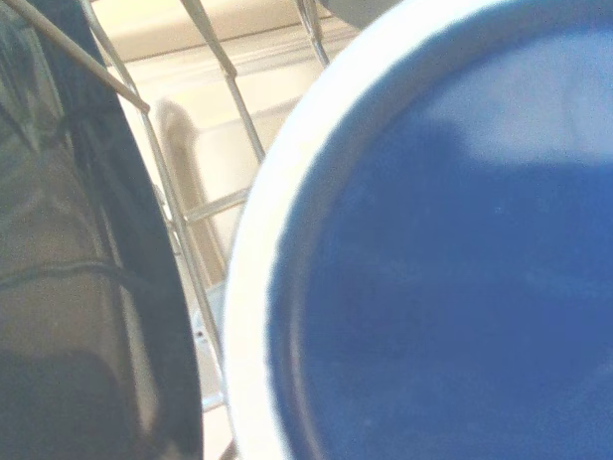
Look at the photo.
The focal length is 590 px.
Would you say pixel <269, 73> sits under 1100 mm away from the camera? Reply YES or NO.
YES

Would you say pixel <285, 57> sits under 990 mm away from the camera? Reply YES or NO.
YES

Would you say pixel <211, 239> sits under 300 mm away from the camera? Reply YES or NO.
NO

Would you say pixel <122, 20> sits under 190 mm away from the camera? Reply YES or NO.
NO

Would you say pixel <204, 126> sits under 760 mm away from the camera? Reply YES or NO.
YES

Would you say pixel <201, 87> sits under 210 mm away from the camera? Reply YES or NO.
NO

